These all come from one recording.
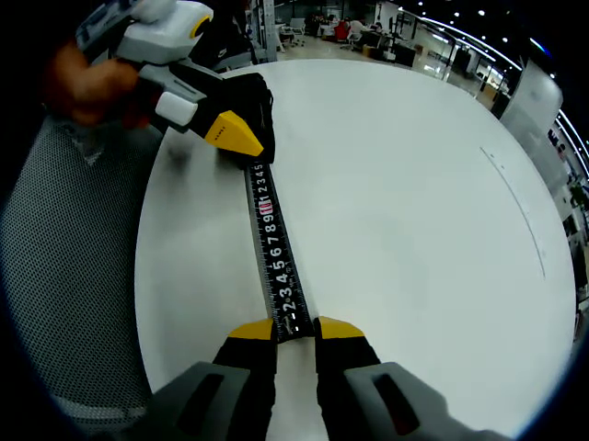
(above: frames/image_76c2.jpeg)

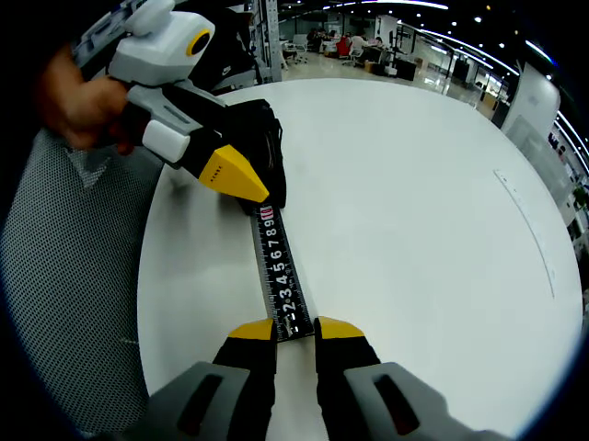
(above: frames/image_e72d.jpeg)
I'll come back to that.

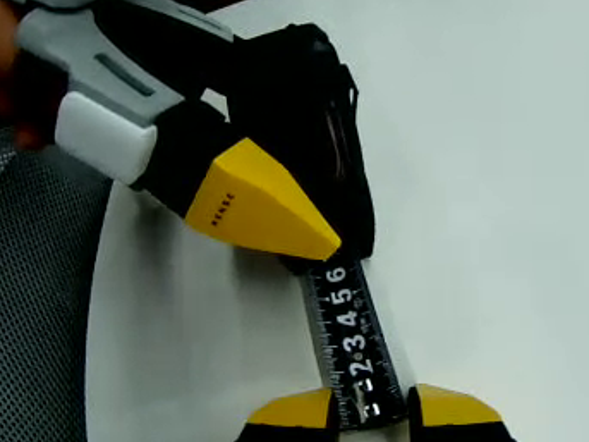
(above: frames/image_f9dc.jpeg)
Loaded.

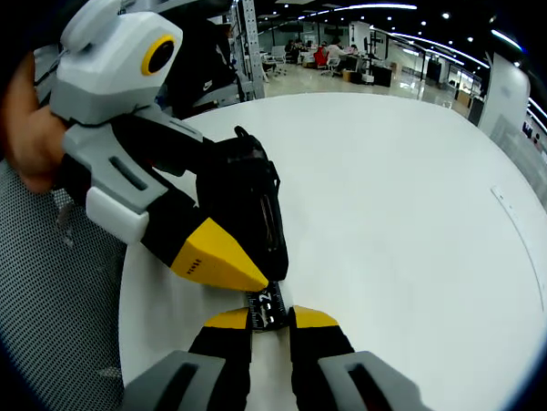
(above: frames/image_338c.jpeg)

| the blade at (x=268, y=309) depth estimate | 10.5cm. |
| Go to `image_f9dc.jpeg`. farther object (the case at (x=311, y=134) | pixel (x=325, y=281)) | Pixel (x=325, y=281). |
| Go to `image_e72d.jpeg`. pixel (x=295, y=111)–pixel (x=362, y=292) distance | 30.2cm. |
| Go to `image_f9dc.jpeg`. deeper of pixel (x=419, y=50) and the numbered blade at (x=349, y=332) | Pixel (x=419, y=50). |
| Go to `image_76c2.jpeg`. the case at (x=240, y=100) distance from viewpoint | 14.1cm. |
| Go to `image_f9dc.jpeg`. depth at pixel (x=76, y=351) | 18.3cm. |
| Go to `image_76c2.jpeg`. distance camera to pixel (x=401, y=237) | 15.6cm. |
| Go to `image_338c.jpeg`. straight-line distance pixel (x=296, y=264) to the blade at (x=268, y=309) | 4.9cm. |
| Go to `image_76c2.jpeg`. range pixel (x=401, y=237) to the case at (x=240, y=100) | 18.8cm. |
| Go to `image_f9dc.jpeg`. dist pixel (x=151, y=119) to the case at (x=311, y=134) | 5.5cm. |
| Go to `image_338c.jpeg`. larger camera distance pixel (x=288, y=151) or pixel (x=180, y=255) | Pixel (x=288, y=151). |
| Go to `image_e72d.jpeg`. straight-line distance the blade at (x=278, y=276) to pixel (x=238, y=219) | 7.6cm. |
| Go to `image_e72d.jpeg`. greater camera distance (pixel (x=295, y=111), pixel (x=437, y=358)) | Pixel (x=295, y=111). |
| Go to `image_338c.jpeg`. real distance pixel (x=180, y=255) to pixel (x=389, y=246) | 16.1cm. |
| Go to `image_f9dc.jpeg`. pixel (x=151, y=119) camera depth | 9.3cm. |
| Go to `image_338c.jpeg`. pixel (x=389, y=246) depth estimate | 14.6cm. |
